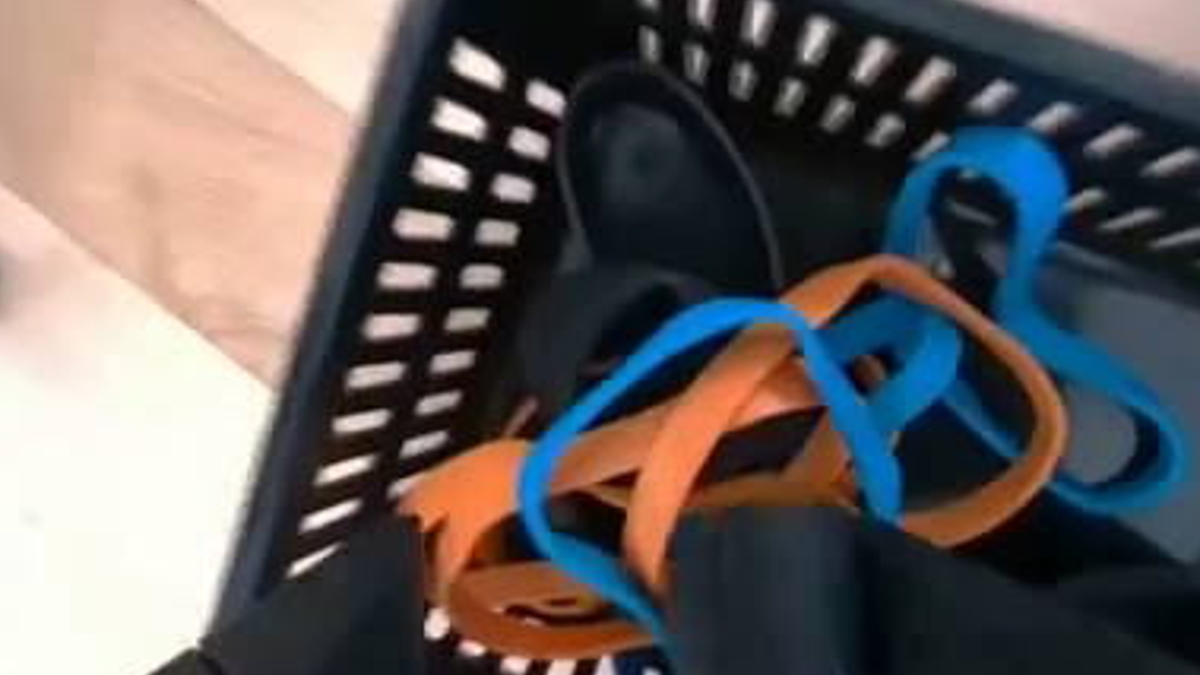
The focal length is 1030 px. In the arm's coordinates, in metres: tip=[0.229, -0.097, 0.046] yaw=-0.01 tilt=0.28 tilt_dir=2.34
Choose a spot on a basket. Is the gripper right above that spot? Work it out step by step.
Basket: pixel (486, 236)
Going straight down, the gripper lands at: (686, 439)
Error right in the image ≈ -0.029 m
Error up in the image ≈ 0.034 m
Image right, in the arm's axes = (cos(yaw), sin(yaw)) = (cos(-0.01), sin(-0.01)) = (1.000, -0.010)
Image up, in the arm's axes = (-sin(yaw), cos(yaw)) = (0.010, 1.000)
Move = error right × image right + error up × image up = -0.029 × (1.000, -0.010) + 0.034 × (0.010, 1.000) = (-0.029, 0.034) m
Target = tip + move = (0.229, -0.097) + (-0.029, 0.034) = (0.200, -0.063) m
Length of the move = √((-0.029)² + 0.034²) = 0.045 m
Lined up (within 0.02 m)? 0.045 ≥ 0.02, so no
